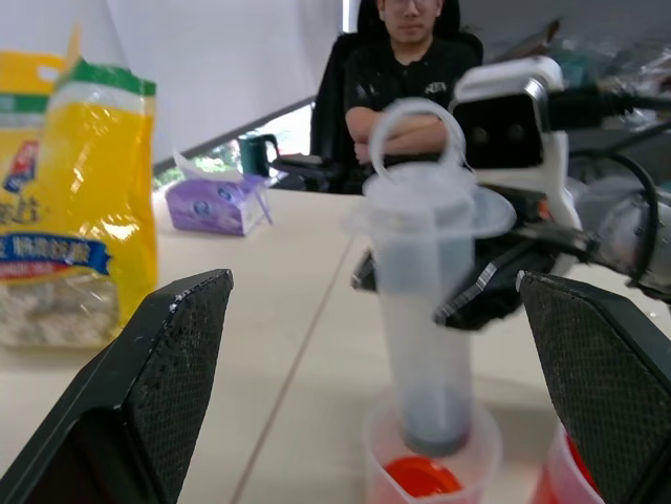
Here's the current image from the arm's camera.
Work out which of the surface at (446,438) and the surface at (73,127) is closer to the camera. That's the surface at (446,438).
From where the camera is, is the surface at (121,89) the more distant one compared to the surface at (621,91)? (Y/N) Y
Is the surface at (71,100) located more distant from the camera compared to the surface at (658,360)? (Y/N) Y
